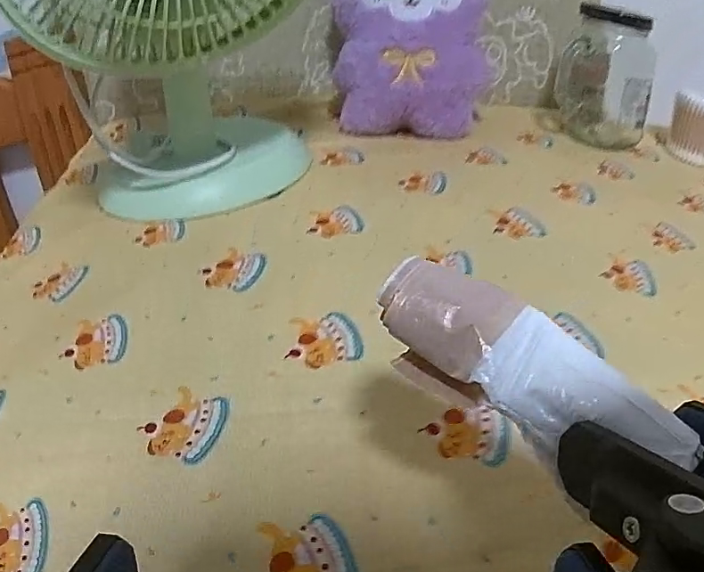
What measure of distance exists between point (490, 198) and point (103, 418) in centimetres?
29.0

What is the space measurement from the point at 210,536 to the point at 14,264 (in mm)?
270

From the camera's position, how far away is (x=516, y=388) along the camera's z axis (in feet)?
0.426

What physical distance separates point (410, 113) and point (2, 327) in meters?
0.364

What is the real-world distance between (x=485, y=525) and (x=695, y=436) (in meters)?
0.089

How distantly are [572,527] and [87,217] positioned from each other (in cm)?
37.8

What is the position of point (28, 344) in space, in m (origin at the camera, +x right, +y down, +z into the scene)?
(-0.177, 0.025, 0.262)

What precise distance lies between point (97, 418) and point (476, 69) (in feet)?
1.366

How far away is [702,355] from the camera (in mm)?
246

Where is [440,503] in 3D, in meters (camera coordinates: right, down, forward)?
(0.032, 0.077, 0.184)

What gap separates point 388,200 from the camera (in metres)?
0.378

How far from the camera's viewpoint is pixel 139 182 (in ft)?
1.237

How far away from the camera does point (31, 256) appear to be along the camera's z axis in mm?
341

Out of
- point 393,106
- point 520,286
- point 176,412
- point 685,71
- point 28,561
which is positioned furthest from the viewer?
point 685,71

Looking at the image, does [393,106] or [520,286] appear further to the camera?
[393,106]

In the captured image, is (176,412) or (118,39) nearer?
(176,412)

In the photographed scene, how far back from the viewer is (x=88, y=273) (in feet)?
1.045

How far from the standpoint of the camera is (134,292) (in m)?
0.296

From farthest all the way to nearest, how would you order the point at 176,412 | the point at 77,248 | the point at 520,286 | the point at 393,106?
the point at 393,106 → the point at 77,248 → the point at 520,286 → the point at 176,412

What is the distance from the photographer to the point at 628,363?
24.3cm

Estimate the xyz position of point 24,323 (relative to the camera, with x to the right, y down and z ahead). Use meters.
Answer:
(-0.189, 0.014, 0.277)

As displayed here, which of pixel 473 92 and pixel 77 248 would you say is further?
pixel 473 92

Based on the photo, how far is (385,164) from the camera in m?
0.432
